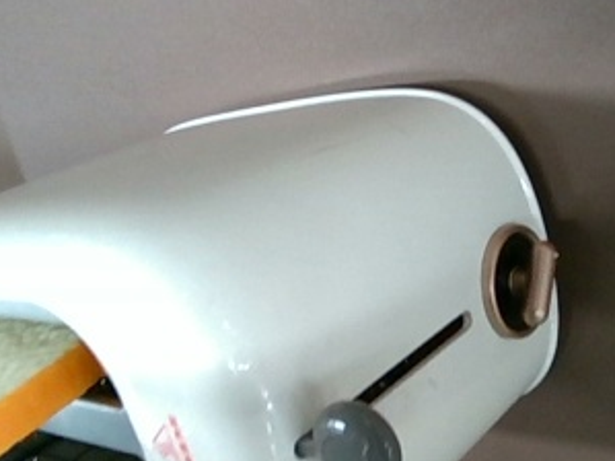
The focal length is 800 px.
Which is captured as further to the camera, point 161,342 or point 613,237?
point 613,237

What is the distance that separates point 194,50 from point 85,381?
0.649 feet

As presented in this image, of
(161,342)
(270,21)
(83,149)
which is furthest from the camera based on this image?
(83,149)

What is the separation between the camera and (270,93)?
0.373 meters

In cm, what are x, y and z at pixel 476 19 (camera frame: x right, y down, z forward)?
(6.2, -7.7, 28.6)

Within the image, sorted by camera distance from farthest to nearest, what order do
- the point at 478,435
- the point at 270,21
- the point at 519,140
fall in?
the point at 270,21, the point at 519,140, the point at 478,435

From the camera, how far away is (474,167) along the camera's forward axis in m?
0.264

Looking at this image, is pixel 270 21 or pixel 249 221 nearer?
pixel 249 221

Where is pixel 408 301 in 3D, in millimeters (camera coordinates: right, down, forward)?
(29, 21, 227)

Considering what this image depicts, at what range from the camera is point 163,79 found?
0.422 meters

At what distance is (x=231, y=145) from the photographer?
0.931 feet

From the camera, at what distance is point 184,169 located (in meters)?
0.253

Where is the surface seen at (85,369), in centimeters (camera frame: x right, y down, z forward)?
(-6.6, 4.2, 25.2)

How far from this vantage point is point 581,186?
0.920 feet

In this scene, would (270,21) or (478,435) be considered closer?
(478,435)

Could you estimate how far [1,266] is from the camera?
24.5 centimetres

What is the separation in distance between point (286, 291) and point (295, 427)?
3.4 centimetres

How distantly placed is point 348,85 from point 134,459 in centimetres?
17.0

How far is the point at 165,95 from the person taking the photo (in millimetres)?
425

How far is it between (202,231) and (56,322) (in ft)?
0.214

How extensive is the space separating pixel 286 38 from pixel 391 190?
0.137 metres

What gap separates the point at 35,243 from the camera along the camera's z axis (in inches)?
9.19

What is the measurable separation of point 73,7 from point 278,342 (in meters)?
0.315
